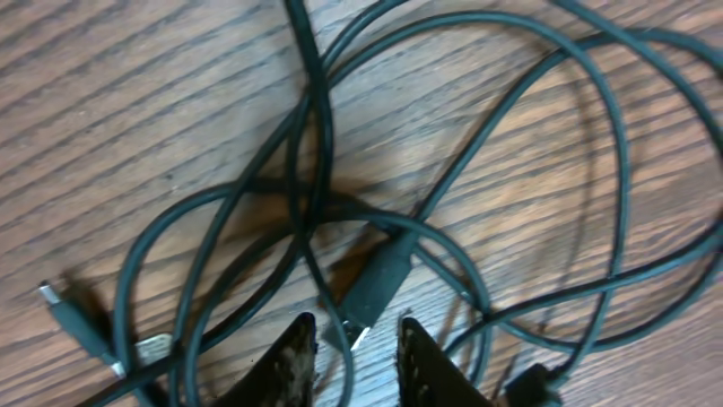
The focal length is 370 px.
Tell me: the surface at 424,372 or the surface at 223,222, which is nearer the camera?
the surface at 424,372
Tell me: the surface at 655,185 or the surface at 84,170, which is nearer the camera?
the surface at 84,170
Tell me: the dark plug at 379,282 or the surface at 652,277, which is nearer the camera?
the dark plug at 379,282
